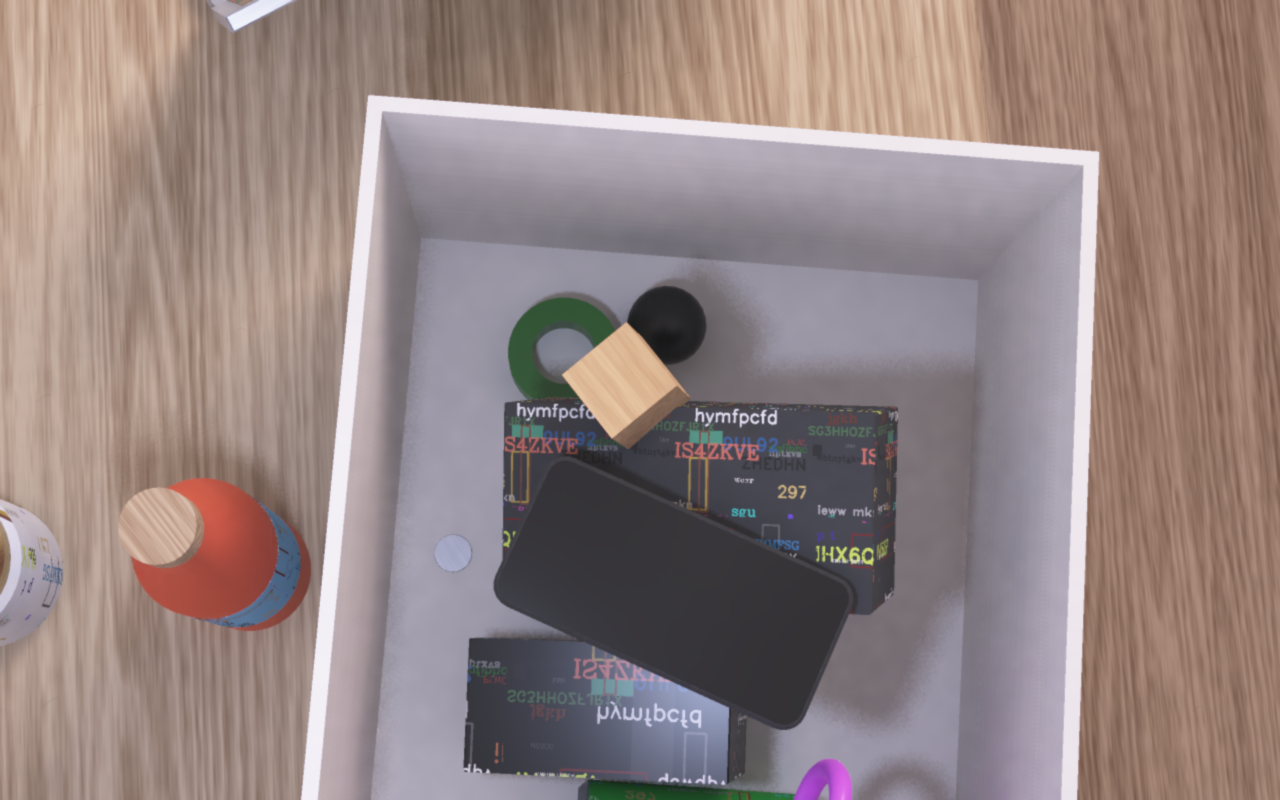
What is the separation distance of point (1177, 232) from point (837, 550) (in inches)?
44.91

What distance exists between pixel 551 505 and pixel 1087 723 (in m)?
1.091

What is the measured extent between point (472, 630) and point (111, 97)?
1.095ft

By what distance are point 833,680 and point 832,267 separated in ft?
0.690

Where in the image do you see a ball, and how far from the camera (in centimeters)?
(669, 323), 99.1 centimeters

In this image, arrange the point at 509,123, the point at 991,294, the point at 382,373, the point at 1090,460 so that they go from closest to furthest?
the point at 509,123 → the point at 382,373 → the point at 991,294 → the point at 1090,460

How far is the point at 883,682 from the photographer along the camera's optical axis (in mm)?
1006

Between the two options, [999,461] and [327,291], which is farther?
[327,291]

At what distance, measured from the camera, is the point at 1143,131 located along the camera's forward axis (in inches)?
75.33

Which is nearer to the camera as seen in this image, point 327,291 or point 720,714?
point 720,714

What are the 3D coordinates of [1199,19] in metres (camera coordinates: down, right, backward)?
(-0.365, 0.537, -1.933)

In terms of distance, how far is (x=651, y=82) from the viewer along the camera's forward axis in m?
1.054

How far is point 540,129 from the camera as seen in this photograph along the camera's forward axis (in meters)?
0.830

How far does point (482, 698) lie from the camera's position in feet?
3.036

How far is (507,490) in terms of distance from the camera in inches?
35.51

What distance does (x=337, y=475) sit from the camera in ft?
2.610

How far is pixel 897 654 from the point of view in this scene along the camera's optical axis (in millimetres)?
1008

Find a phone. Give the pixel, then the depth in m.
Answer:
(674, 592), 0.852 m

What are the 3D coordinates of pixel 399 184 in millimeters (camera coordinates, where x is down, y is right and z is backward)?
(-97, -108, -909)
